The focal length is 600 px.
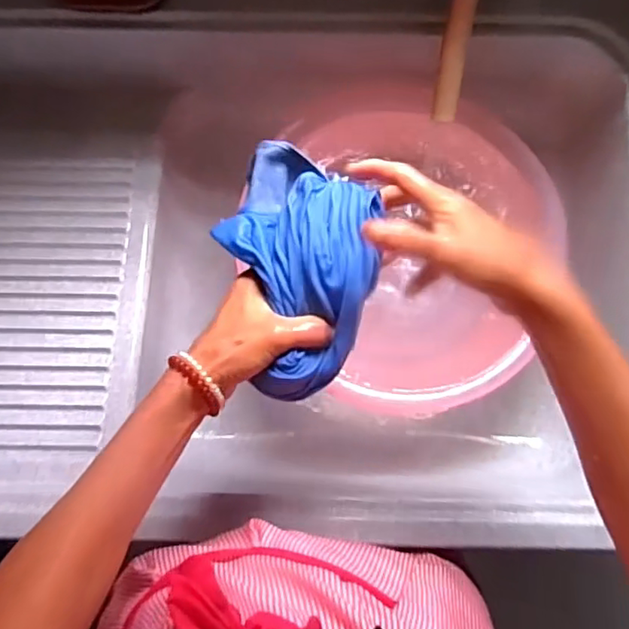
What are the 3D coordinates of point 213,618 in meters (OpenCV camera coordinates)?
(-0.049, 0.144, 0.291)

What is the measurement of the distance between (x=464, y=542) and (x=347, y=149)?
1.340ft

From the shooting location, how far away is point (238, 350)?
384mm

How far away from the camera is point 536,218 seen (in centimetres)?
68.0

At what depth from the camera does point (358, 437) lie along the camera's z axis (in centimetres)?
73.2

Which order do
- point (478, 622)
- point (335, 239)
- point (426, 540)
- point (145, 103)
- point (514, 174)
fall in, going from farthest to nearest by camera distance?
point (145, 103), point (514, 174), point (426, 540), point (478, 622), point (335, 239)

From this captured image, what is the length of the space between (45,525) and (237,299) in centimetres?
18.1

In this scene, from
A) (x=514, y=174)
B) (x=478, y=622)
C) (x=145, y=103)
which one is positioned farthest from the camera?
(x=145, y=103)

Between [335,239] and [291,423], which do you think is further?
[291,423]

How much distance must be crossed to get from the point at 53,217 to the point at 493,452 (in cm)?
55.9

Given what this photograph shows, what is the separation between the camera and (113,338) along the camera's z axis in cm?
59.3

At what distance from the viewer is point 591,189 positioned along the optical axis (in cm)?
68.7

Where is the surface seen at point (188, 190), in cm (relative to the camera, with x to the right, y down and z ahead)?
(-15.2, -14.9, 71.0)

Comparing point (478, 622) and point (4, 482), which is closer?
point (478, 622)

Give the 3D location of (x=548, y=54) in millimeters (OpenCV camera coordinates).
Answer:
(262, -293, 674)

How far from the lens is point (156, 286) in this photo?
66.1 centimetres

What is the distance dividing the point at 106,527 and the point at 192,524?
0.585 ft

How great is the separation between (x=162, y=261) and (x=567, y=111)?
0.49 meters

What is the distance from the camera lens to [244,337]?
388 mm

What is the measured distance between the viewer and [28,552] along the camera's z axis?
1.120 ft

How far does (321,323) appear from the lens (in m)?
0.41

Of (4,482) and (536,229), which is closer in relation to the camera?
(4,482)

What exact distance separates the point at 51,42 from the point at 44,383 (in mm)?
408
